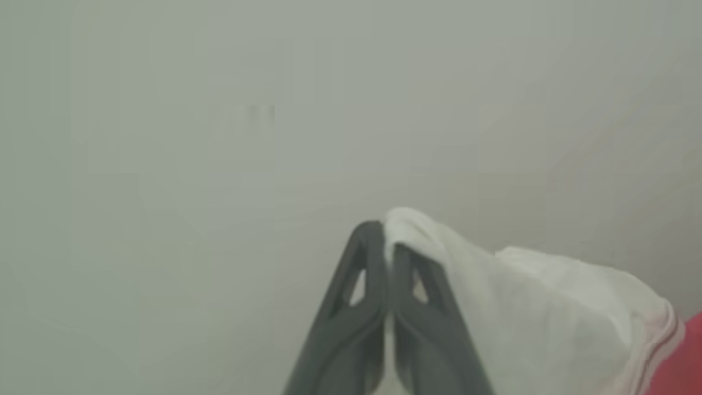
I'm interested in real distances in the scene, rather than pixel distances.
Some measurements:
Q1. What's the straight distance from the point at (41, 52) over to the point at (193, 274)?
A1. Going straight from the point at (41, 52) to the point at (193, 274) covers 15.3 centimeters.

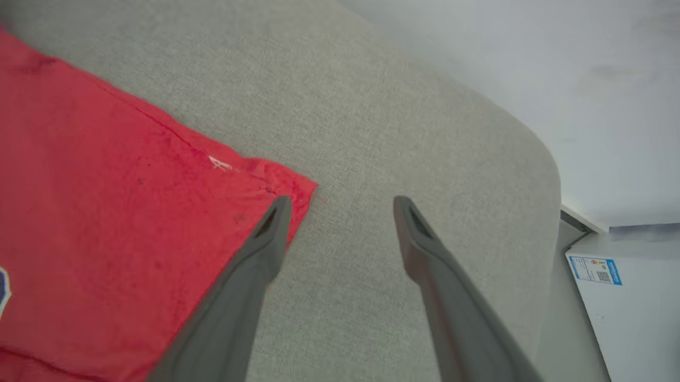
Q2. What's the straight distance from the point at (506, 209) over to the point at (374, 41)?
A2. Going straight from the point at (506, 209) to the point at (374, 41) covers 23.4 centimeters.

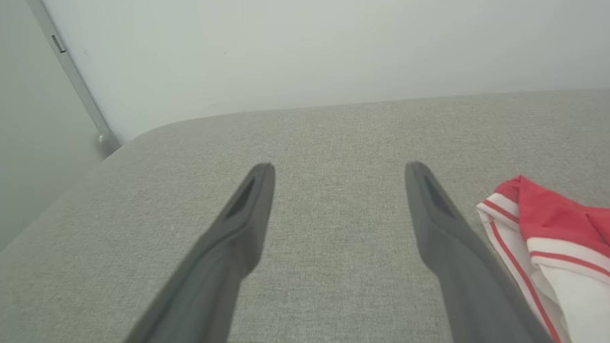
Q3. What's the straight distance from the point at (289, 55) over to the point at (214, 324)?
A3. Going straight from the point at (289, 55) to the point at (214, 324) covers 64.4 centimeters.

